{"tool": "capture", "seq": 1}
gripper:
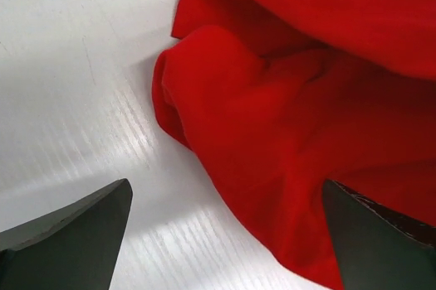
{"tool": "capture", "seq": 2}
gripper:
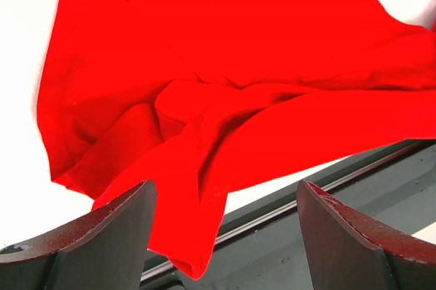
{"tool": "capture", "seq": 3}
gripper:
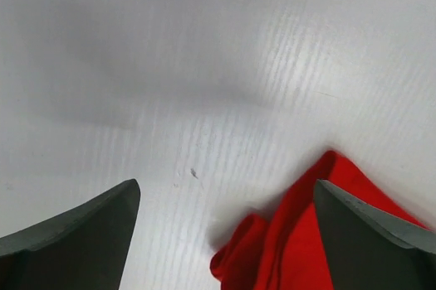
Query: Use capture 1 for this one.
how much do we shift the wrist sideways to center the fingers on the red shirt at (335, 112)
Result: Right 62 mm
